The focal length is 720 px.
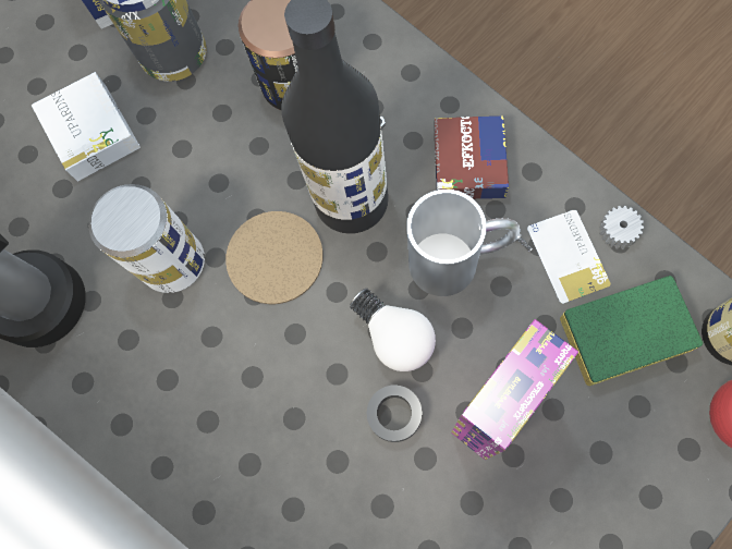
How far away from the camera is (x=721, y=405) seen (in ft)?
2.019

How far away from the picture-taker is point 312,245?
2.389 ft

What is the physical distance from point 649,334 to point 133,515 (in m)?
0.523

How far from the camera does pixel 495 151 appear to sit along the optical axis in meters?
0.717

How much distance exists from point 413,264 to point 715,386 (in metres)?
0.308

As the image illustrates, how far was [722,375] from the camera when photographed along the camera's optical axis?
66.6cm

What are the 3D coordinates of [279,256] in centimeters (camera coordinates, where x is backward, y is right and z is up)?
(-72.7, -8.6, 1.8)

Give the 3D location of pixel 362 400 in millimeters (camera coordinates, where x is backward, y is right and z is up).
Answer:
(-684, -3, -119)

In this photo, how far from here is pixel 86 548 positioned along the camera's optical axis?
24.3 centimetres

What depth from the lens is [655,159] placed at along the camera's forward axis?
5.491ft

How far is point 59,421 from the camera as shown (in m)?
0.700

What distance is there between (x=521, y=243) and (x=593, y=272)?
0.076 meters

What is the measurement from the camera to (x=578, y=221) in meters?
0.719

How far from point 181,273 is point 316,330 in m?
0.138

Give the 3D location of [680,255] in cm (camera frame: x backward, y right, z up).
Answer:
(-70.2, 31.2, 1.9)

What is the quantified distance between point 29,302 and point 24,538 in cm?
47.6

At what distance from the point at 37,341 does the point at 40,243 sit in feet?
0.362

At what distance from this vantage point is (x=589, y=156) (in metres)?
1.687
